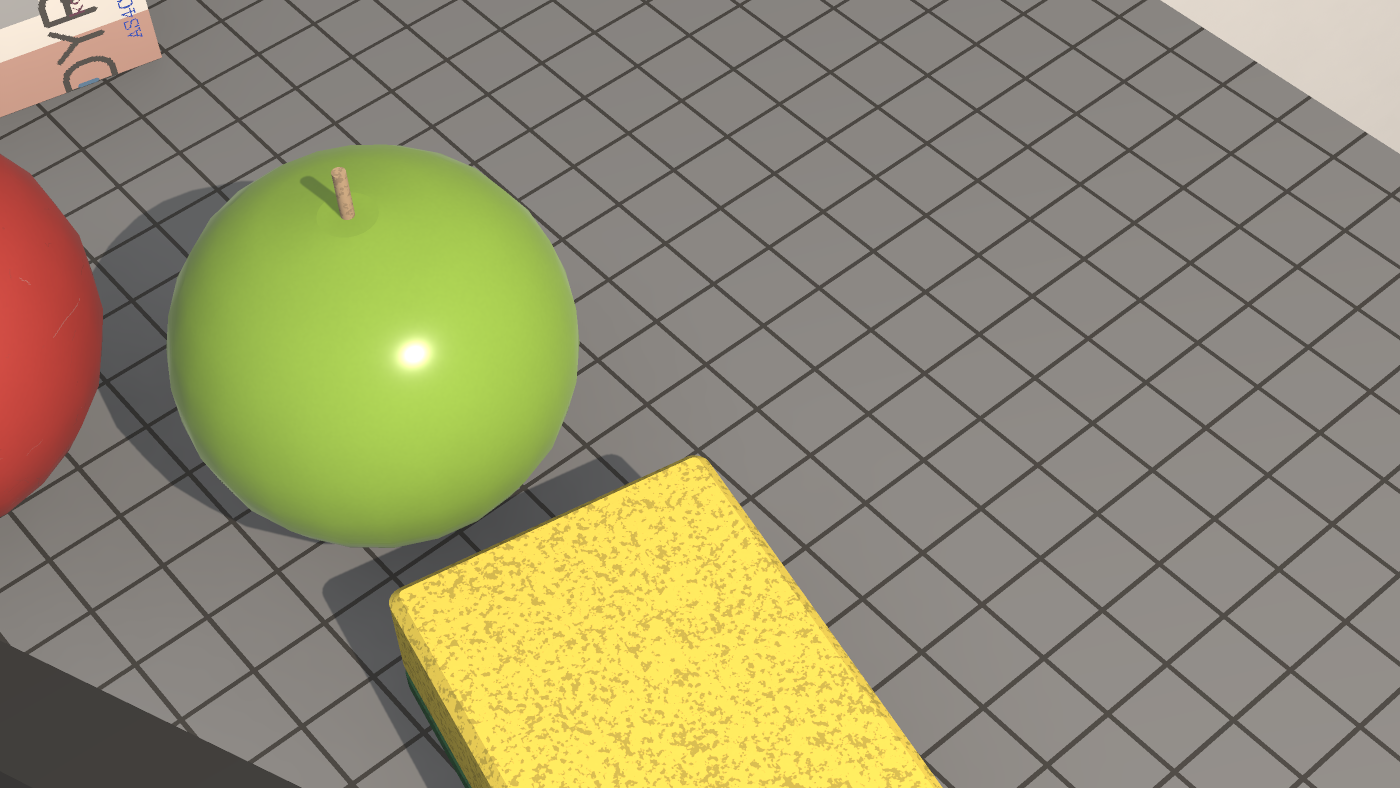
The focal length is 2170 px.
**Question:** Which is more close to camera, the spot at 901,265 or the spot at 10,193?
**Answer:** the spot at 10,193

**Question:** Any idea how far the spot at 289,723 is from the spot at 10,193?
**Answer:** 4.2 in

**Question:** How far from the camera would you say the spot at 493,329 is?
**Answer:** 14.5 in

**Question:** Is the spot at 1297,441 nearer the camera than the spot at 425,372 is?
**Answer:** no

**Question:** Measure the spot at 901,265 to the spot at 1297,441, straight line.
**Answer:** 3.5 in

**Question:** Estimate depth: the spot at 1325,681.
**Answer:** 15.2 in

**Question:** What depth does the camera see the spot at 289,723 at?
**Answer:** 15.2 in

